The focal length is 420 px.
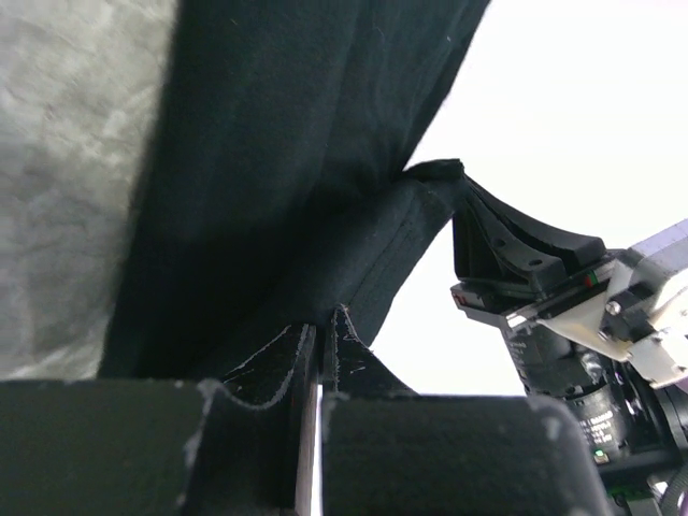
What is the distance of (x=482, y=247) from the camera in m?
0.29

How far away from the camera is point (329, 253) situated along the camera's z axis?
7.83 inches

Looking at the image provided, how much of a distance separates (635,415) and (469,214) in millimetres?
166

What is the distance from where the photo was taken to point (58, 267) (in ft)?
0.37

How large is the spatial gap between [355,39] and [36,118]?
13.2 centimetres

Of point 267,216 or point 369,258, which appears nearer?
point 267,216

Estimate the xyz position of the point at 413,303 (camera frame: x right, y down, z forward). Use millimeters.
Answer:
(114, 69, 677)

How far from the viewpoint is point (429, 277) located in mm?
673

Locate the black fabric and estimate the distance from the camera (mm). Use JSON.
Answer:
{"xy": [290, 129], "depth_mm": 163}

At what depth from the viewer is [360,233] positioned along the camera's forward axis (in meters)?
0.21

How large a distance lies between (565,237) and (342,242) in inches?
5.31

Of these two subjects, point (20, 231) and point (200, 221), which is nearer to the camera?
point (20, 231)

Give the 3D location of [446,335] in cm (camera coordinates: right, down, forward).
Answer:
(16.5, 11.9, 66.5)

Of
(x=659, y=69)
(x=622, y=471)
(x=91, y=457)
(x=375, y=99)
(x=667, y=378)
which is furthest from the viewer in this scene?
(x=659, y=69)

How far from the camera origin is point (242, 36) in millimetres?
122

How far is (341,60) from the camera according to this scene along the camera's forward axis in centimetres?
17.1

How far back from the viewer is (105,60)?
0.10 metres

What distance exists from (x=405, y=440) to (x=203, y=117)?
12.1cm
